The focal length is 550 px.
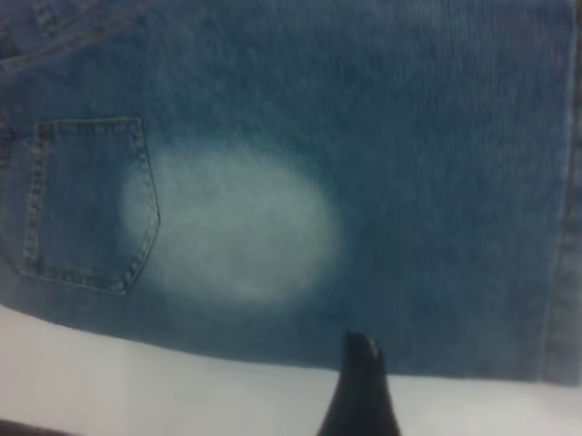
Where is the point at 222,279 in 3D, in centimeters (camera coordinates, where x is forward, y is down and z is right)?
(32.5, 3.3, -3.7)

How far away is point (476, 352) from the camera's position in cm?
26.4

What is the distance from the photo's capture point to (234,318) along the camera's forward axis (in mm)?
324

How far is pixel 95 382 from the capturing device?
387 mm

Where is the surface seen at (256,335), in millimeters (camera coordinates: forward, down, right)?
(319, 65, -17)

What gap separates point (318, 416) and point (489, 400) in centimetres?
9.2

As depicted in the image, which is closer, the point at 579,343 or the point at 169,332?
the point at 579,343

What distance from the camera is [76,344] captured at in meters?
0.397

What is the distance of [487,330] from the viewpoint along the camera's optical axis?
26.2cm

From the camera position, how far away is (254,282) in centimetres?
31.6

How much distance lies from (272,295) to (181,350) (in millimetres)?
79

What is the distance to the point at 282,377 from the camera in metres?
0.319

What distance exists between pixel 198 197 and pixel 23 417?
23.6 centimetres

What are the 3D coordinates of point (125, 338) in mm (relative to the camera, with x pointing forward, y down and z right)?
(369, 77, -106)

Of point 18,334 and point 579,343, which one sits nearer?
point 579,343

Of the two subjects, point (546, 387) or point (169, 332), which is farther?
point (169, 332)

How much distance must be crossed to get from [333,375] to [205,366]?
3.39 inches

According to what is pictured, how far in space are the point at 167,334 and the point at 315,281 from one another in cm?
11.1

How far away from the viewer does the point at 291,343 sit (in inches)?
12.20

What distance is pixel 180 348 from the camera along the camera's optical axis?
0.348 meters

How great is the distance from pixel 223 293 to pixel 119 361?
0.348ft
